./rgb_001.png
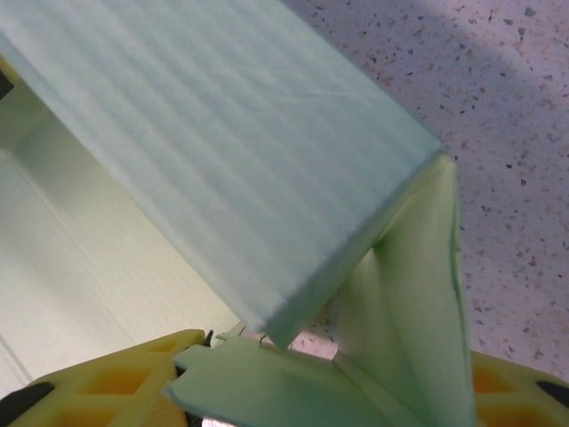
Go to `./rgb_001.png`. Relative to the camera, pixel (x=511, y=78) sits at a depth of 14.4 centimeters.
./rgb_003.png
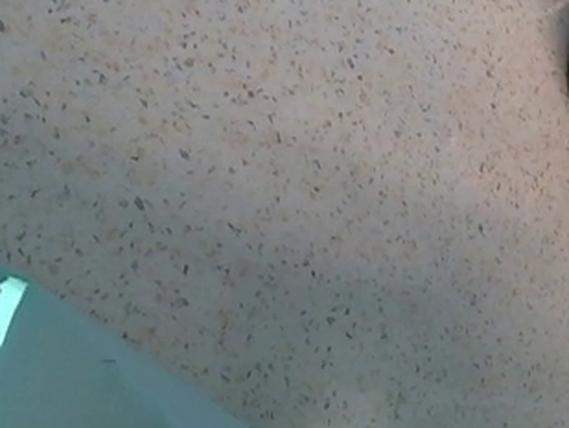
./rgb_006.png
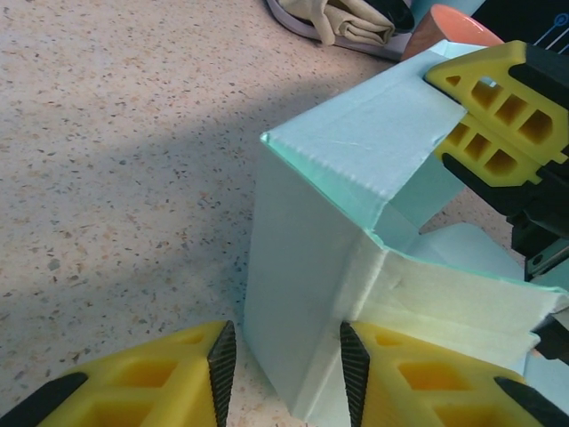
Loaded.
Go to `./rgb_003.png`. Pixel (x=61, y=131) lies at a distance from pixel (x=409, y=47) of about 18.1 centimeters.
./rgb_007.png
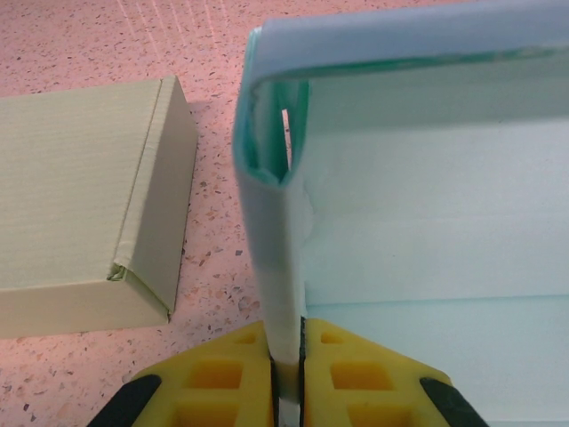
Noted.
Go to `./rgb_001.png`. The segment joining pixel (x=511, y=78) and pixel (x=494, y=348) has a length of 11.0 centimeters.
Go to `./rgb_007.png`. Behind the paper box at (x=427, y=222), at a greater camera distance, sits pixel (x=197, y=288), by 3.8 centimeters.
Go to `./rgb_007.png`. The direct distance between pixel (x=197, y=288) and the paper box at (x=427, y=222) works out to 9.1 centimeters.
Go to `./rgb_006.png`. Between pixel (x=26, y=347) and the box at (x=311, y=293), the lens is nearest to the box at (x=311, y=293).
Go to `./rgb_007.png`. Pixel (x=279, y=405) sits 7.6 centimeters from the camera.
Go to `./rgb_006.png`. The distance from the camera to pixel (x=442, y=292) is 7.9 centimeters.
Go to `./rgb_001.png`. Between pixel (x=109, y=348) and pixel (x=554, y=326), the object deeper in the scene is pixel (x=109, y=348).
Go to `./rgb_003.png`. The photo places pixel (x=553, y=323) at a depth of 39.8 centimeters.
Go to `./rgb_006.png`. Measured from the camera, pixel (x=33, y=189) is 15.4 centimeters away.
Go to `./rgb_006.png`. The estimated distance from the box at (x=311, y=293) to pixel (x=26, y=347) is 10.6 centimeters.
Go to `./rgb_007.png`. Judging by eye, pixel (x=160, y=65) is 24.4 centimeters from the camera.
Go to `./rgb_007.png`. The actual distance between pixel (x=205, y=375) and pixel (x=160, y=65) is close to 23.3 centimeters.
